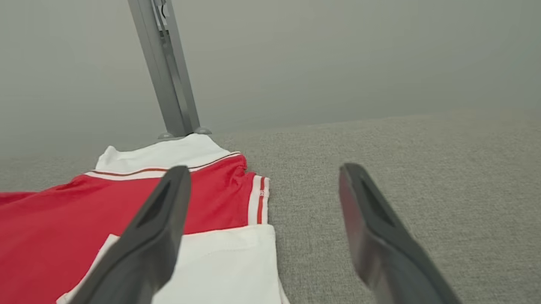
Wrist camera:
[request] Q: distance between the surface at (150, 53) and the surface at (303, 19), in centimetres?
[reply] About 28.5 centimetres, straight-line.
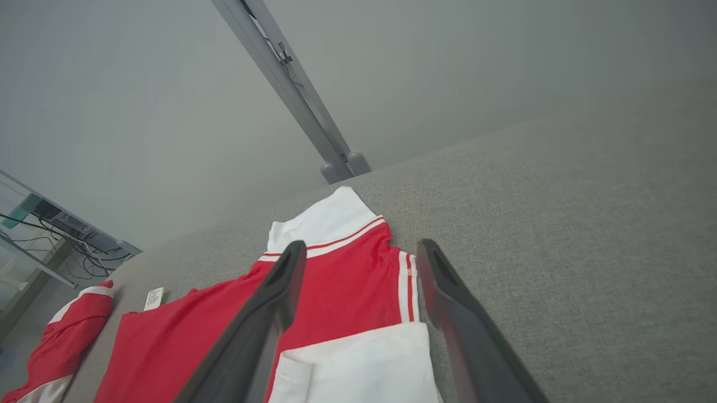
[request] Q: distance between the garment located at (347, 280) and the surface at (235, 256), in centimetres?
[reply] About 20.1 centimetres, straight-line.
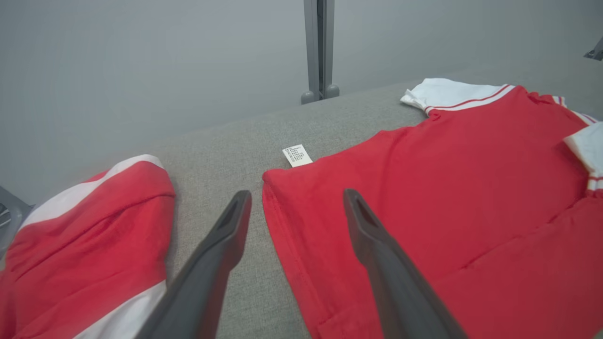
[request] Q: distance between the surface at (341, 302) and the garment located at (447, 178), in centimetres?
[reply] About 15.7 centimetres, straight-line.
